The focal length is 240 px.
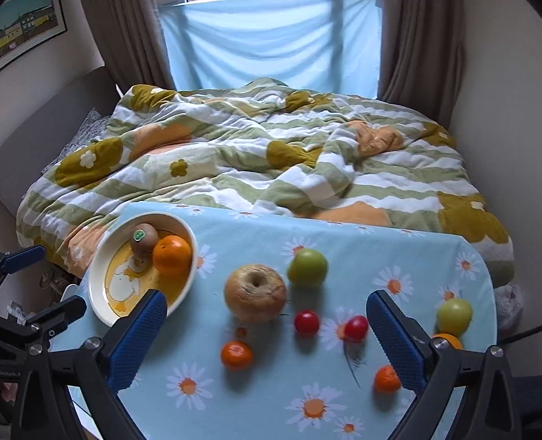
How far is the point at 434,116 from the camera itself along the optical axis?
104.8 cm

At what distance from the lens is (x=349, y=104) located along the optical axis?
980mm

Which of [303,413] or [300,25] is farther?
[300,25]

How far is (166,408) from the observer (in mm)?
204

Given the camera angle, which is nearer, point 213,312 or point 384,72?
point 213,312

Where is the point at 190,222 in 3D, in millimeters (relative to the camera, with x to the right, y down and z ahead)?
(-137, 4, 389)

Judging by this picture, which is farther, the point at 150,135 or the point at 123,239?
the point at 150,135

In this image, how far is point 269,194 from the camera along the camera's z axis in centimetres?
56.2

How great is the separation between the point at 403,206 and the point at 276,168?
1.296 ft

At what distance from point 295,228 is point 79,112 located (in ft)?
4.849

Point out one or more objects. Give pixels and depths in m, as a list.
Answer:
- white bowl (99, 267): 0.314 m
- green apple (307, 268): 0.274 m
- orange (172, 254): 0.292 m
- large yellow apple (255, 293): 0.242 m
- table (400, 232): 0.350 m
- kiwi (143, 238): 0.322 m

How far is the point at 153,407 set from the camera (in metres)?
0.203

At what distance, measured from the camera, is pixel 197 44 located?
3.745ft

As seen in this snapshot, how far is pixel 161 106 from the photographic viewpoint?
0.859m

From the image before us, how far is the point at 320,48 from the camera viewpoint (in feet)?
3.587

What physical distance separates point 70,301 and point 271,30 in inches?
58.99

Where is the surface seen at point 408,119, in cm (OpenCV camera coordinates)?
(64.0, -46.6, 89.1)

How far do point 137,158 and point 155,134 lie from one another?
11.4 centimetres
